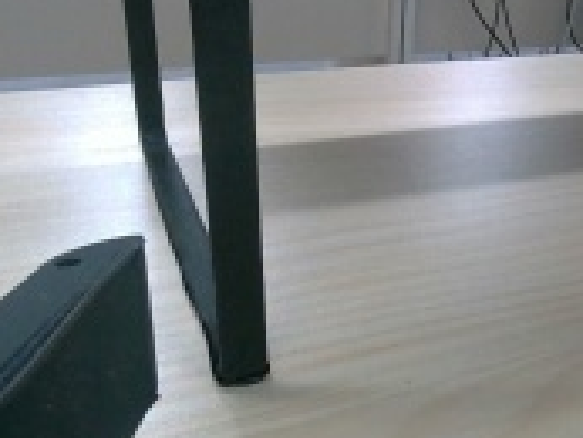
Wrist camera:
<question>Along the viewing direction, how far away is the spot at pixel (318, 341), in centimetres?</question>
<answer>23.3 centimetres</answer>
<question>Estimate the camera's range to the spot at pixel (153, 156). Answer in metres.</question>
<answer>0.373 metres</answer>
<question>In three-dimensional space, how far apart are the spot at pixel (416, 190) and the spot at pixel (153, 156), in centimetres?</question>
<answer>13.2 centimetres</answer>
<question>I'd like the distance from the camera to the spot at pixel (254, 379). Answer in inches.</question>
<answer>8.5 inches</answer>
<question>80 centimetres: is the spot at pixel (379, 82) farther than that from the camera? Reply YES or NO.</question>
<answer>NO</answer>
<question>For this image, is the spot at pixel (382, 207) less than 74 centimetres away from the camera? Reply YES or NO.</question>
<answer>YES</answer>
